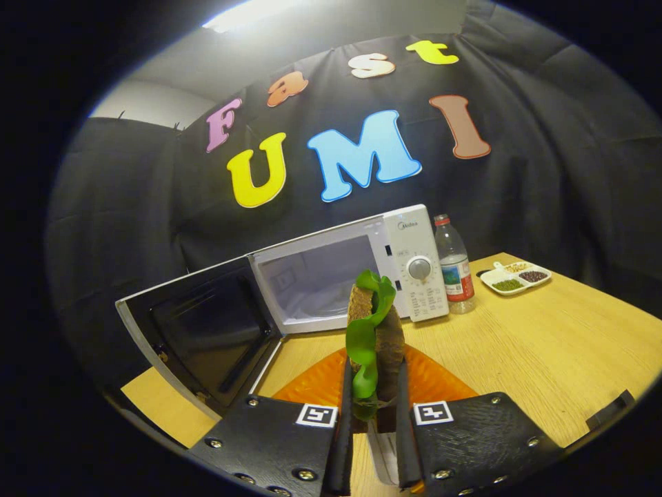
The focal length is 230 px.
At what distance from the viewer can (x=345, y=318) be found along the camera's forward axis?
1.551 feet

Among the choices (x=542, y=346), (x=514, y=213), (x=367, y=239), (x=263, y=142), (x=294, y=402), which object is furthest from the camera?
(x=263, y=142)

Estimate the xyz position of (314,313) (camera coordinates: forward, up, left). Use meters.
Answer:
(0.532, -0.179, 0.044)

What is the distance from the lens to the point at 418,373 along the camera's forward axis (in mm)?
89

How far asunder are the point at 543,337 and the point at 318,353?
1.368ft

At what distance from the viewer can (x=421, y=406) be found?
0.184 ft

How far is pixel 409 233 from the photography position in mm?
363

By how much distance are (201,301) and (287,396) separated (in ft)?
0.926

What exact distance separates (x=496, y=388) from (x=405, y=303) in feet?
0.883

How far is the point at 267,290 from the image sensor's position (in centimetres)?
49.6

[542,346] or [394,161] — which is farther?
[394,161]

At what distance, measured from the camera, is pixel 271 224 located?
2.750 ft

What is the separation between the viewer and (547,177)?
1.473 ft

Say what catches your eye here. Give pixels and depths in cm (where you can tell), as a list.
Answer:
- white microwave (341, 276): 68.3 cm
- sandwich (374, 331)
- pale wall (148, 103)
- black cloth wall (548, 172): 44.1 cm
- bright strip light (252, 14)
- light wooden table (548, 345): 17.3 cm

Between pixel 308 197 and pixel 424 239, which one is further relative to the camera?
pixel 308 197

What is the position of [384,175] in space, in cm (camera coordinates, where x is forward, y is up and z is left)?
(66.9, 26.7, -16.1)

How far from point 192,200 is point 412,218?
42.40 inches

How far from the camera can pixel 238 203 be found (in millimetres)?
871
